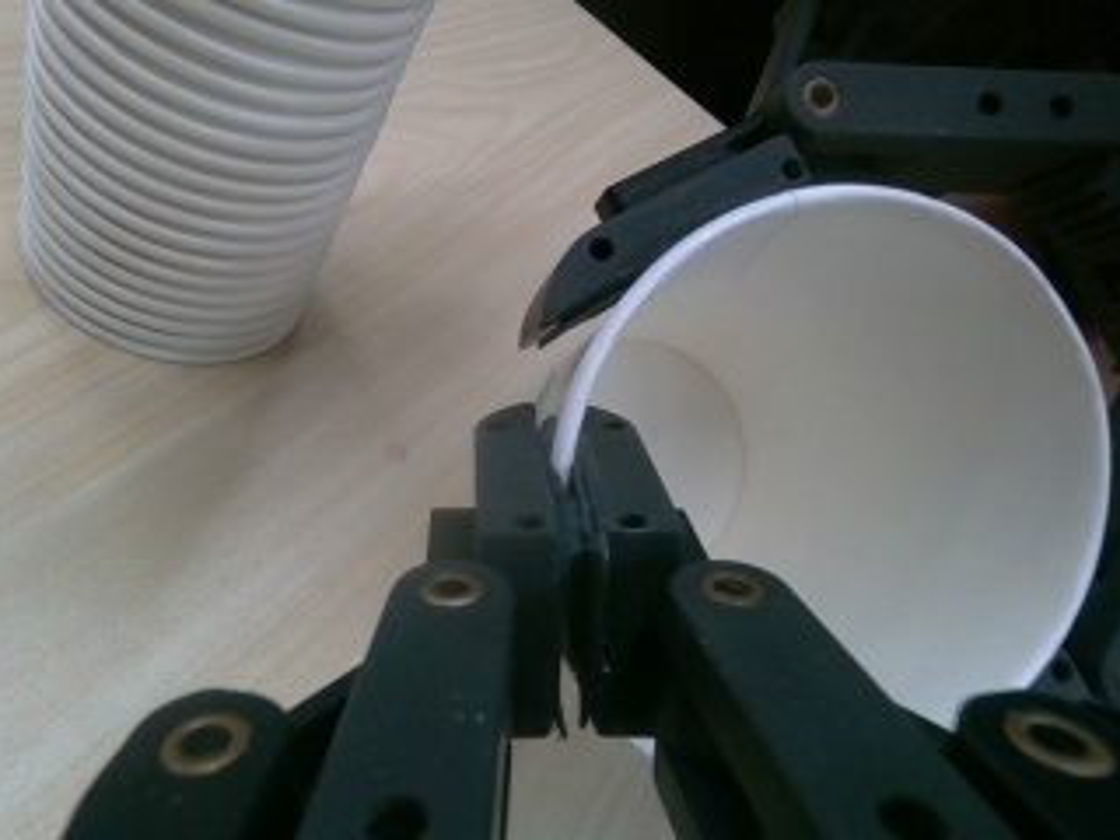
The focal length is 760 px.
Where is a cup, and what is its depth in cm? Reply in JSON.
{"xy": [204, 113], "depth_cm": 13.8}
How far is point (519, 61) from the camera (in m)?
0.402
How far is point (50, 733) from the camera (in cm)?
13.1
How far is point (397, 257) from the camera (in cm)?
25.4
